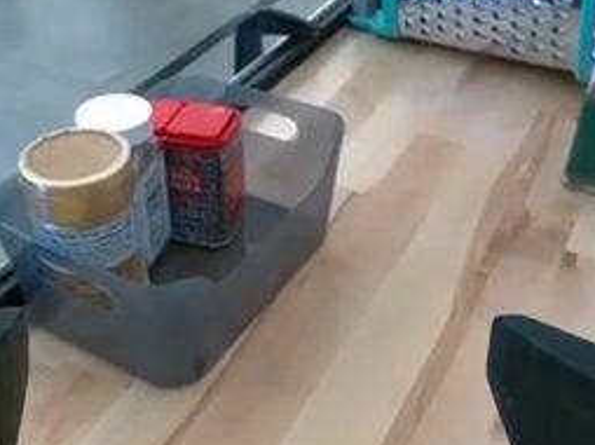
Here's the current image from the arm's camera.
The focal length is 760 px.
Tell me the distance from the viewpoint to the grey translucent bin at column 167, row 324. Approximately 34.8 cm.
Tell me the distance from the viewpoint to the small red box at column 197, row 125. Approximately 41.9 cm.
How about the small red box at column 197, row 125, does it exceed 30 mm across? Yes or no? Yes
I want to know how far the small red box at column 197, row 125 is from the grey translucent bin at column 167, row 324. It comes to 12.3 cm.
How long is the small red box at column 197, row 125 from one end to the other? It's about 8.2 cm long.
